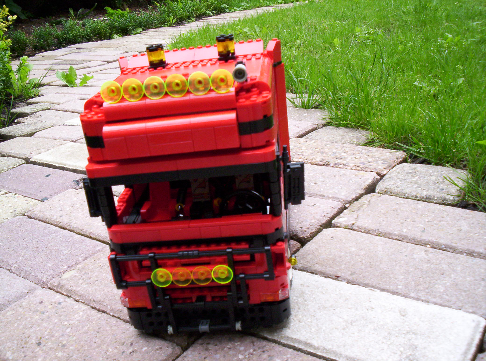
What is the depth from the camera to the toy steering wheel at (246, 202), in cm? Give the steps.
Edge pixels: (219, 206), (267, 204)
Actual span across the view ≈ 3.8 cm
Span in pixels = √((267 - 219)² + (206 - 204)²) = 48 px
Focal length ≈ 520 px
Depth = focal length · actual span / span in pixels = 520 · 3.8 / 48 = 41.2 cm
